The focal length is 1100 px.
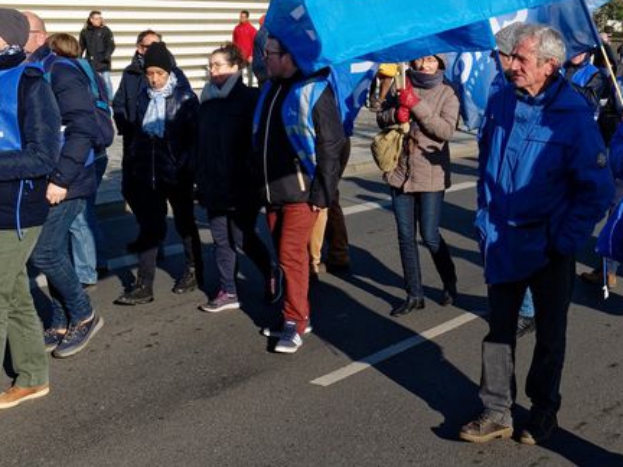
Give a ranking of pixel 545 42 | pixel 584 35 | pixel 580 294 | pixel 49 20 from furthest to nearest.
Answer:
pixel 49 20 > pixel 580 294 > pixel 584 35 > pixel 545 42

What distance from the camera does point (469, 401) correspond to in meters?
5.85

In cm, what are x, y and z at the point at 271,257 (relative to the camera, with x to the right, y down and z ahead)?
(-28, 17, 810)

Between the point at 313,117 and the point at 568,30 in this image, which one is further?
the point at 313,117

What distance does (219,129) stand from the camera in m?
7.38

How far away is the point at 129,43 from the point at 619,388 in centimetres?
2031

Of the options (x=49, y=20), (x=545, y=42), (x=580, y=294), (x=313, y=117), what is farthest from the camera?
(x=49, y=20)

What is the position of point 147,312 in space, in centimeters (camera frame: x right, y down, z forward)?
(-113, 55, 784)

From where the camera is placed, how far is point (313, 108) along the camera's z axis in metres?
6.71

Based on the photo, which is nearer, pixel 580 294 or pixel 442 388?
pixel 442 388

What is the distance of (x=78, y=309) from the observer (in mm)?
6860

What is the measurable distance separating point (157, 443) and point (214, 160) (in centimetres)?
255

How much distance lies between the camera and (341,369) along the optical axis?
6.46 m

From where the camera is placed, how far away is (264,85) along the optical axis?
7.06m

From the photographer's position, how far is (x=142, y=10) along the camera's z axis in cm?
2530

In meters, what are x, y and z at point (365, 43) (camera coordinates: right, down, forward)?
(0.23, -0.80, 4.63)

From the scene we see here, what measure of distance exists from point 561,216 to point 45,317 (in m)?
4.21

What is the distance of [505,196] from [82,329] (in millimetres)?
3165

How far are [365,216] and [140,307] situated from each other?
400cm

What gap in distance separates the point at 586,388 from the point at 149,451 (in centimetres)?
241

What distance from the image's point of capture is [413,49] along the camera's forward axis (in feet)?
16.2

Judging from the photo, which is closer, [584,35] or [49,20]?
[584,35]

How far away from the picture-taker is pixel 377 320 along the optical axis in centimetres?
754
